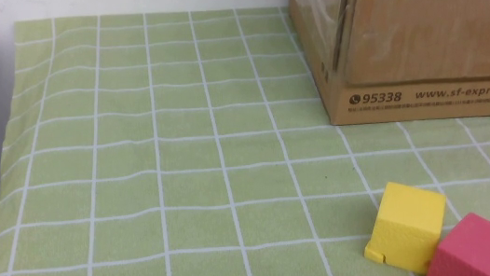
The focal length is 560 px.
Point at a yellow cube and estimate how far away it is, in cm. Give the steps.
Position in the image: (407, 230)
Opposite edges: (396, 266), (417, 188)
Apparent size = sqrt((417 - 396)^2 + (266 - 188)^2) = 81 px
Real size: about 5.1 cm
Distance from the camera = focal length * real size / apparent size = 560 * 5.1 / 81 = 35.3 cm
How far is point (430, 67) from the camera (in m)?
0.434
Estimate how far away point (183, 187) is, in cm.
42.0
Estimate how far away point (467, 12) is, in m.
0.403
